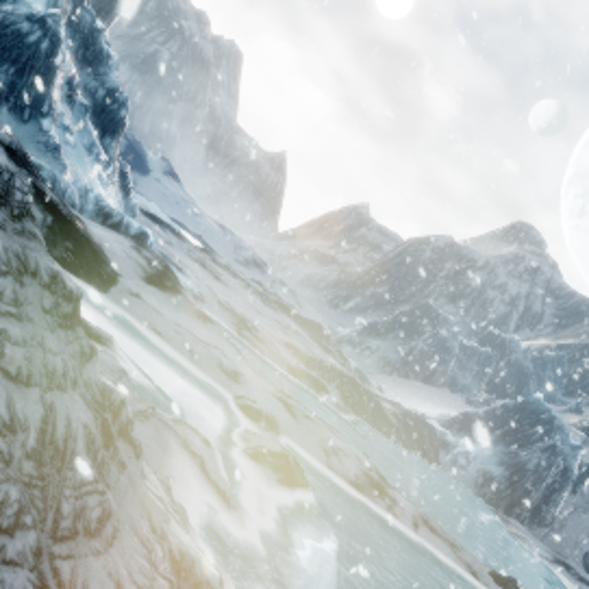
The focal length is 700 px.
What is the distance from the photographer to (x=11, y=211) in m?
4.12

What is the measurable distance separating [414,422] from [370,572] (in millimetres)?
20747

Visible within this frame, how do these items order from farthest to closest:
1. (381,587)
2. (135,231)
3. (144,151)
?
1. (144,151)
2. (135,231)
3. (381,587)

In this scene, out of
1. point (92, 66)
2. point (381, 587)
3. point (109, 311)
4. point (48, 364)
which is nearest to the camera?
point (48, 364)

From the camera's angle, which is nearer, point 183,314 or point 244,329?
point 183,314

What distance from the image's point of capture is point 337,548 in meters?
8.69

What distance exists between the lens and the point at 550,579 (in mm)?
23833

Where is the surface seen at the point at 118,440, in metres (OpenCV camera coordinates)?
(-1.13, 0.93, 4.49)

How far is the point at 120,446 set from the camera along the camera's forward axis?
4489 millimetres

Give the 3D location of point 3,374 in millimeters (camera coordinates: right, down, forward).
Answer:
(-1448, 400, 3481)

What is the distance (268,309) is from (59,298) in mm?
30053

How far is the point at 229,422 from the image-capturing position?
9.93 m

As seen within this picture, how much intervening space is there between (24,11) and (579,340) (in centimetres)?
5409

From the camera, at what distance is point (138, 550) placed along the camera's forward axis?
3.87 metres

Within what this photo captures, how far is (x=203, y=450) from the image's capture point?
7.09 metres

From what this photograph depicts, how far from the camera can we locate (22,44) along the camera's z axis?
15.1 m

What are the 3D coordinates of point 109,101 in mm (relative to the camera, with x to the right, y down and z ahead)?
(-5273, -5534, 19859)

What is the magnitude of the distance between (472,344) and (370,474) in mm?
40764

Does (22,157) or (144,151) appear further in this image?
(144,151)

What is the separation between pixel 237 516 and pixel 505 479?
30.0 meters

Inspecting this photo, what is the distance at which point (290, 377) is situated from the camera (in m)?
19.5

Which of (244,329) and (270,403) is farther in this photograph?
(244,329)

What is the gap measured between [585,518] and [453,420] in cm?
810
